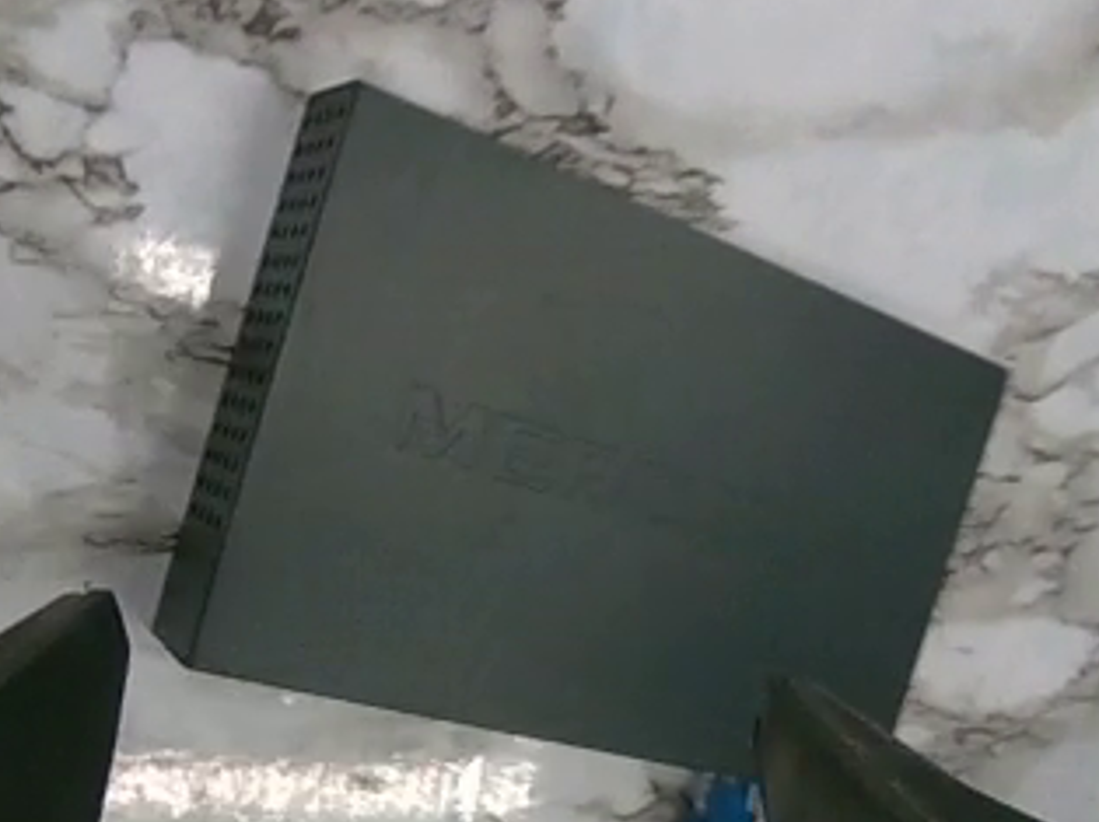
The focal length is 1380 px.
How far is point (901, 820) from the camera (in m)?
0.101
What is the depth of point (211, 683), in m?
0.251
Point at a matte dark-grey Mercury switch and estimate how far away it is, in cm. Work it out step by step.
Location: (561, 470)
Opposite edges: (504, 729), (664, 218)
Apparent span = √((664 - 504)² + (729 - 218)²) = 535 px
True span ≈ 9.7 cm
Distance from the camera = focal length · true span / apparent span = 1380 · 9.7 / 535 = 25.0 cm
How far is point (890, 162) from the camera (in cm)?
30.0
